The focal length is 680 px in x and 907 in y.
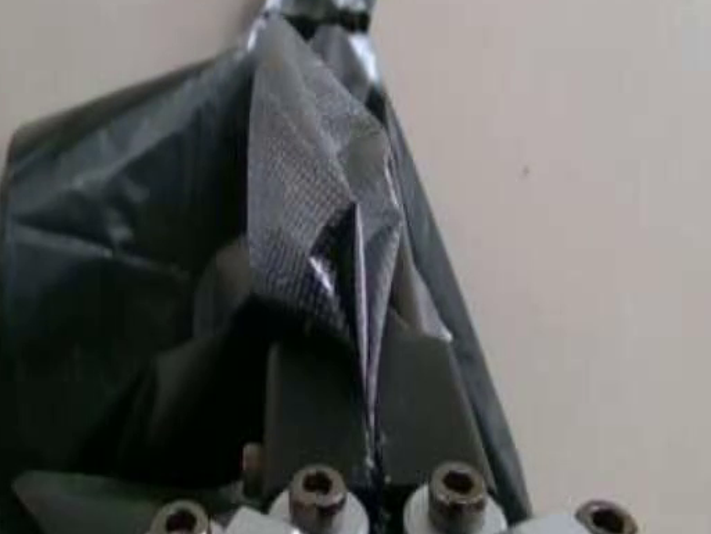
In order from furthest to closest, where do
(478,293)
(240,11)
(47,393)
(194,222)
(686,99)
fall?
(686,99) > (478,293) > (240,11) > (194,222) > (47,393)

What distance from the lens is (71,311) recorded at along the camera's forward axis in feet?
0.811

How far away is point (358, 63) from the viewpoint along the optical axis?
346mm

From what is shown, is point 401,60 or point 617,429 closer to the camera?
point 401,60

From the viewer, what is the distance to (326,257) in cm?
12.8

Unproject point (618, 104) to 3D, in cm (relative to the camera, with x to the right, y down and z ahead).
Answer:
(17.8, -8.2, 48.6)

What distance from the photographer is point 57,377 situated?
243 mm

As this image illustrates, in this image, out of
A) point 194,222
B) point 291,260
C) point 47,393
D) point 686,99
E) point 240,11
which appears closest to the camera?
point 291,260

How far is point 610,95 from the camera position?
0.483 m

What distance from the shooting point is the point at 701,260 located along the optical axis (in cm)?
53.0

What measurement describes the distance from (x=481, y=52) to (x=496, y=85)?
18mm

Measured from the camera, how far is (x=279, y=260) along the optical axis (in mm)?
130

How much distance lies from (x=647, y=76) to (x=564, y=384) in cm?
17.5

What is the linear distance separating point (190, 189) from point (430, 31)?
18.6cm

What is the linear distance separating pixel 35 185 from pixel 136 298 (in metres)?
0.050

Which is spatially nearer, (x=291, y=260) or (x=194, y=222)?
(x=291, y=260)

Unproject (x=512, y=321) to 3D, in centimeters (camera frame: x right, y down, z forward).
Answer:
(9.8, 2.6, 44.1)

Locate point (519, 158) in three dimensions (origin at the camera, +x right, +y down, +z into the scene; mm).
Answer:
(102, -50, 443)

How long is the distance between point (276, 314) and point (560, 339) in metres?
0.360

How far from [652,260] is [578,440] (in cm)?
11.4

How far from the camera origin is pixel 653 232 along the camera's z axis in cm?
50.5

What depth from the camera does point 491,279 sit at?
0.433 m

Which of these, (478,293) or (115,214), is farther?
(478,293)
